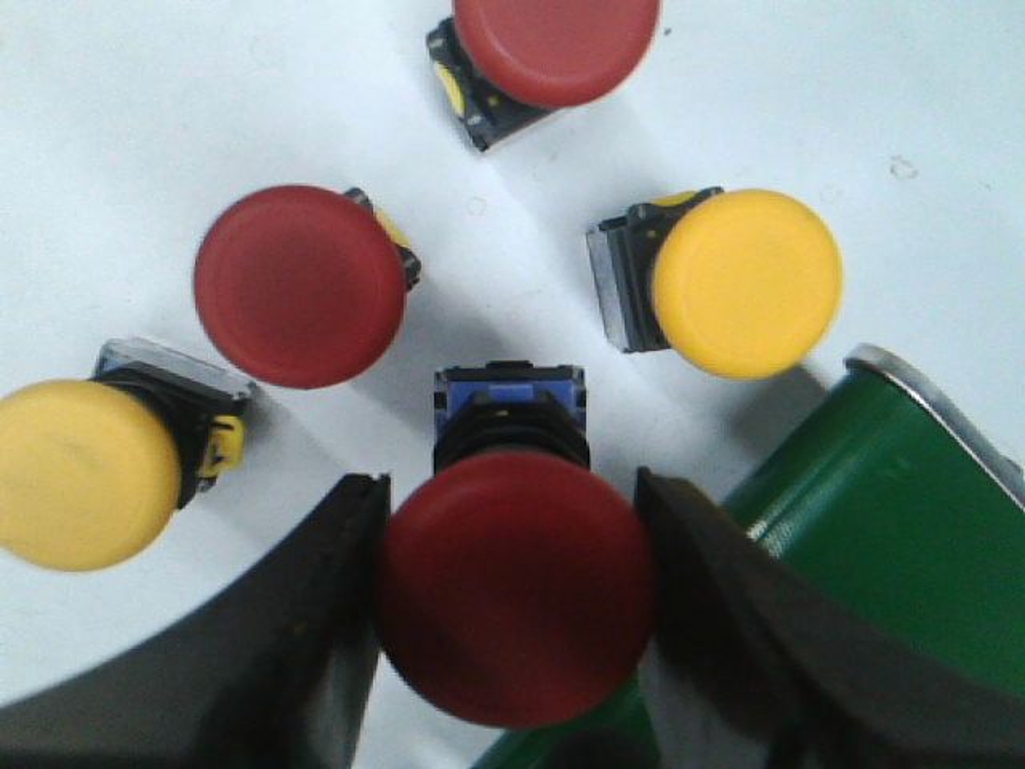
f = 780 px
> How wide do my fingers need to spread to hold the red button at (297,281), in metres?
About 0.038 m
